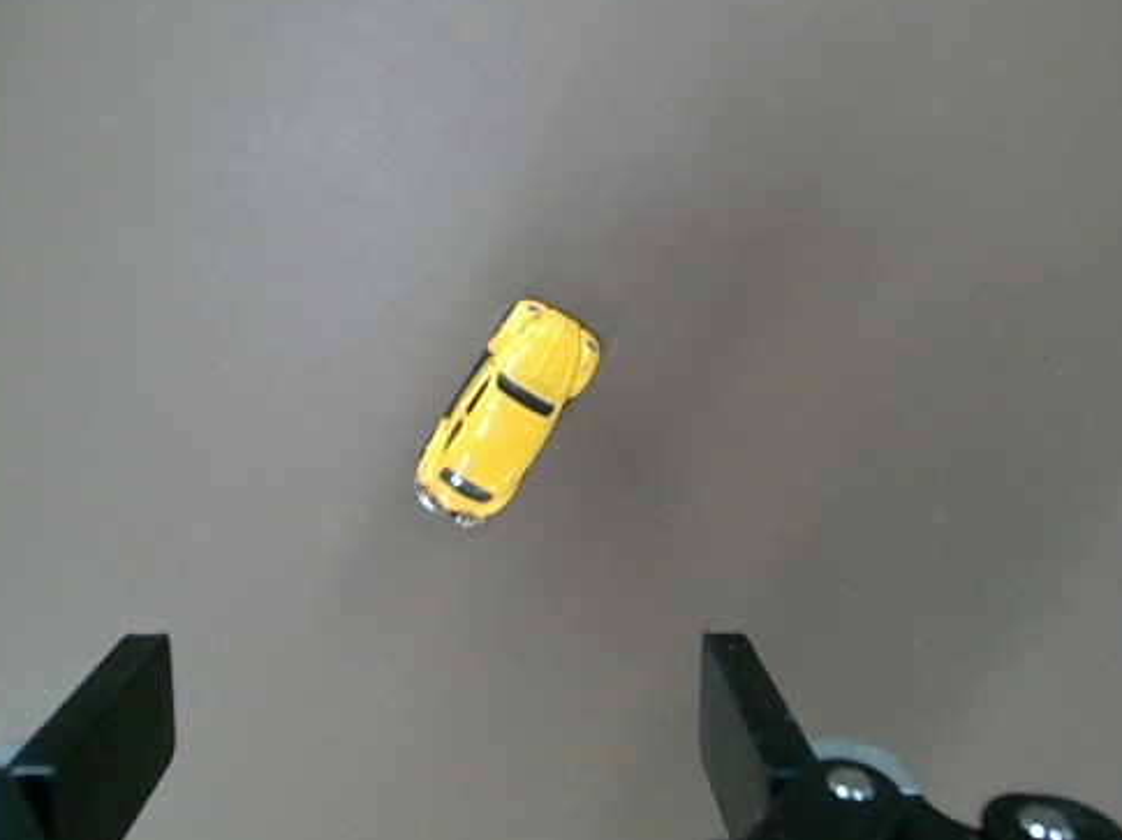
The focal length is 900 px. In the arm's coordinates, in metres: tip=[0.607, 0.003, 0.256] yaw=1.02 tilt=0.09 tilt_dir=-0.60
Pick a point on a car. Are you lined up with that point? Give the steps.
Car: pixel (507, 410)
Where the gripper would land: (476, 343)
Offset right in the image ~ 0.014 m
Offset up in the image ~ -0.024 m
Image right, in the arm's axes = (cos(yaw), sin(yaw)) = (cos(1.02), sin(1.02)) = (0.523, 0.852)
Image up, in the arm's axes = (-sin(yaw), cos(yaw)) = (-0.852, 0.523)
Move = offset right * image right + offset up * image up = 0.014 * (0.523, 0.852) + (-0.024) * (-0.852, 0.523) = (0.028, -0.001) m
Goal = tip + move = (0.607, 0.003) + (0.028, -0.001) = (0.635, 0.002) m
Length of the move = sqrt(0.028**2 + (-0.001)**2) = 0.028 m
Lined up (within 0.02 m)? 0.028 >= 0.02, so no
